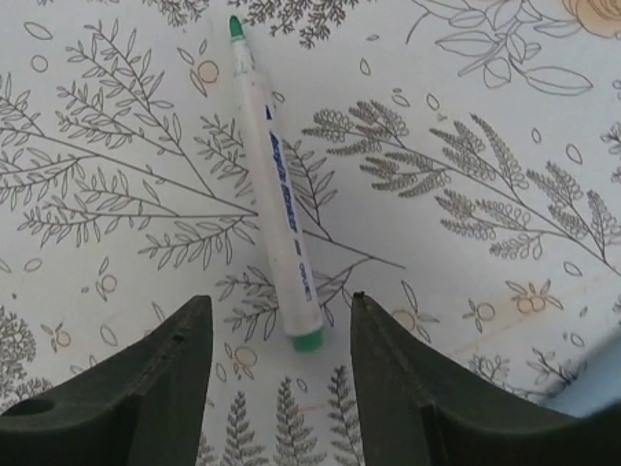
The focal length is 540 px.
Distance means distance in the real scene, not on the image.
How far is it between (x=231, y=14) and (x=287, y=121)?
41 mm

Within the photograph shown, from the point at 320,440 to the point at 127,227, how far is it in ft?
0.335

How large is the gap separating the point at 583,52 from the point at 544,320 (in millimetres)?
86

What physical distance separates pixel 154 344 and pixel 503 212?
12.3 cm

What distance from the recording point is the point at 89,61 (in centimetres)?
18.6

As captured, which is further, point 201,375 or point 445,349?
point 445,349

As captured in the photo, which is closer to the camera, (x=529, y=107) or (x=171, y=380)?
(x=171, y=380)

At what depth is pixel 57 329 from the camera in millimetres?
195

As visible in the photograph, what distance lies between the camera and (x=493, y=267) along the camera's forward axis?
7.08 inches

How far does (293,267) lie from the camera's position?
6.88 inches

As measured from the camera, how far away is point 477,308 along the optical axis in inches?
7.14

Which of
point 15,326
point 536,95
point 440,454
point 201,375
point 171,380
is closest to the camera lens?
point 440,454

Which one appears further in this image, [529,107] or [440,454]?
[529,107]

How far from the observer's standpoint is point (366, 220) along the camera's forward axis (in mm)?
182

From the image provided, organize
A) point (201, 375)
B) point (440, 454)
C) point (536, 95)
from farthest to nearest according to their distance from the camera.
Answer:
point (536, 95), point (201, 375), point (440, 454)

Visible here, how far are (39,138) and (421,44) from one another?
13.7cm

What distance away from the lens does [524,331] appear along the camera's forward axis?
18.1 centimetres

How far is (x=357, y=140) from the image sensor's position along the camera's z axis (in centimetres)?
18.0

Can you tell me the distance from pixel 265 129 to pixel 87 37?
0.074 metres

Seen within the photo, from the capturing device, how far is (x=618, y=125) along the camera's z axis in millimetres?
173

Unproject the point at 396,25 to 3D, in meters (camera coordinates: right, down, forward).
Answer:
(0.028, -0.067, 0.176)

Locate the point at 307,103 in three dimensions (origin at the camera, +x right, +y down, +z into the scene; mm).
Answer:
(-1, -43, 180)

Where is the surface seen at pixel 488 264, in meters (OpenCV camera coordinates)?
(0.058, 0.010, 0.180)
